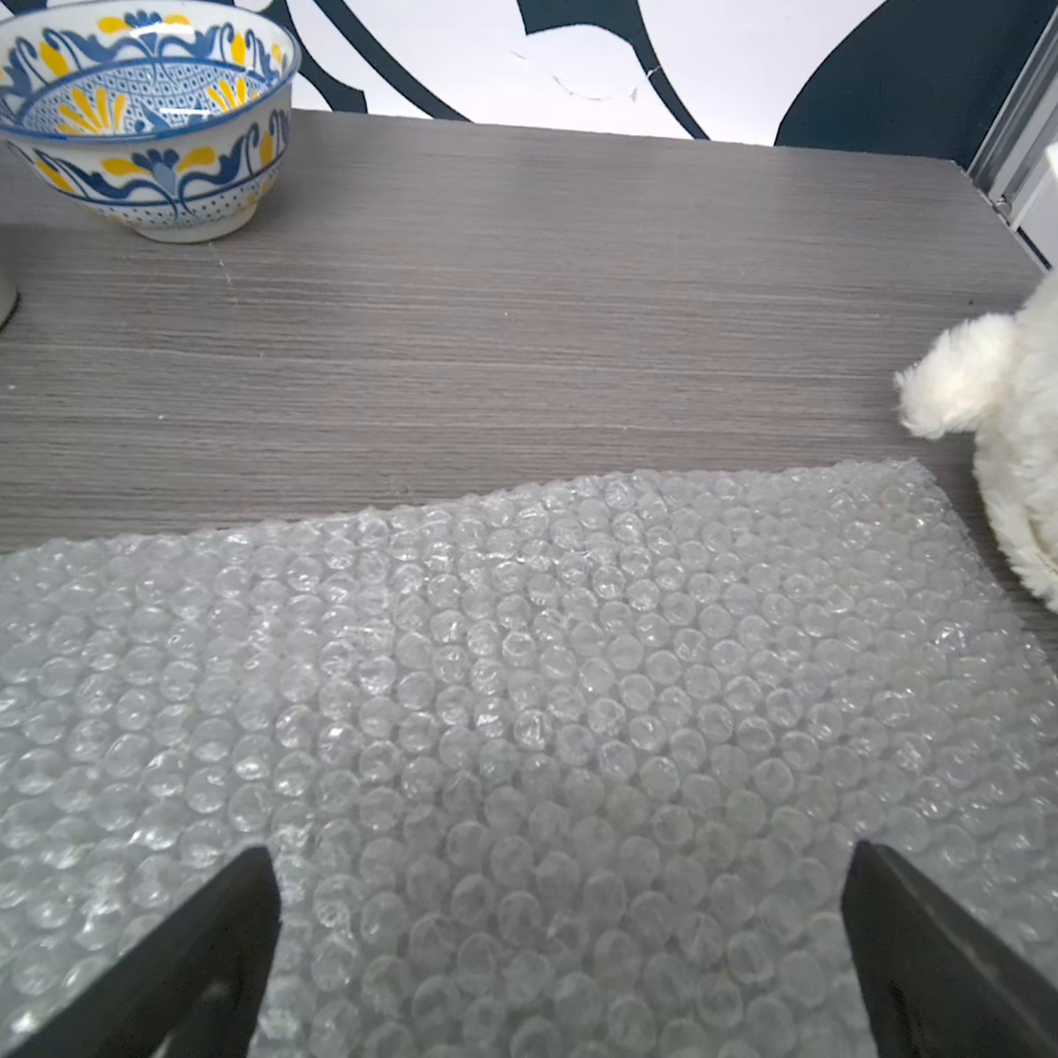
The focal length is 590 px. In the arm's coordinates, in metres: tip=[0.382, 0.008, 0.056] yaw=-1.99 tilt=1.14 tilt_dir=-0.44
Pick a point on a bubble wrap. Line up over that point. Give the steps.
Bubble wrap: pixel (556, 718)
Going straight down, the gripper lands at: (577, 910)
Offset right in the image ≈ -0.006 m
Offset up in the image ≈ 0.038 m
Image right, in the arm's axes = (cos(yaw), sin(yaw)) = (cos(-1.99), sin(-1.99)) = (-0.407, -0.913)
Image up, in the arm's axes = (-sin(yaw), cos(yaw)) = (0.913, -0.407)
Move = offset right × image right + offset up × image up = -0.006 × (-0.407, -0.913) + 0.038 × (0.913, -0.407) = (0.037, -0.010) m
New position = tip + move = (0.382, 0.008) + (0.037, -0.010) = (0.419, -0.002) m
Distance to move = √(0.037² + (-0.010)²) = 0.038 m
Lined up before moving (within 0.02 m)? 0.038 ≥ 0.02, so no
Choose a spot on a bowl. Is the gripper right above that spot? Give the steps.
Bowl: pixel (139, 100)
Going straight down, the gripper lands at: (577, 910)
Offset right in the image ≈ -0.211 m
Offset up in the image ≈ 0.297 m
Image right, in the arm's axes = (cos(yaw), sin(yaw)) = (cos(-1.99), sin(-1.99)) = (-0.407, -0.913)
Image up, in the arm's axes = (-sin(yaw), cos(yaw)) = (0.913, -0.407)
Move = offset right × image right + offset up × image up = -0.211 × (-0.407, -0.913) + 0.297 × (0.913, -0.407) = (0.357, 0.072) m
New position = tip + move = (0.382, 0.008) + (0.357, 0.072) = (0.739, 0.080) m
Distance to move = √(0.357² + 0.072²) = 0.364 m
Lined up (within 0.02 m)? 0.364 ≥ 0.02, so no
